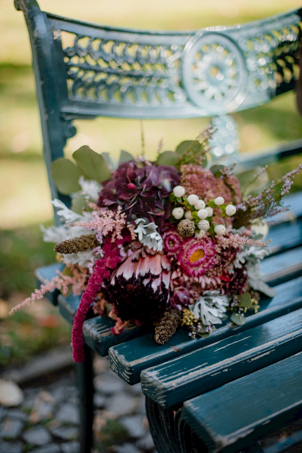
larger camera distance the burgundy flower head at (141, 191) or the point at (13, 337):
point at (13, 337)
larger camera distance the point at (81, 92) or the magenta amaranthus tassel:
point at (81, 92)
distance camera to the dried seed pod at (77, 244) (m):
0.943
the heather sprig at (197, 149) camera depth (m):
1.029
dist the heather sprig at (197, 149) to the magenta amaranthus tassel at (91, 294) (m):
0.294
true distance the dried seed pod at (77, 244) to the burgundy flower head at (141, 191) (m):
0.124
the point at (81, 92) to the point at (13, 337) straight line (m):
0.625
the point at (159, 324) to the point at (144, 333) dist (m):
0.046
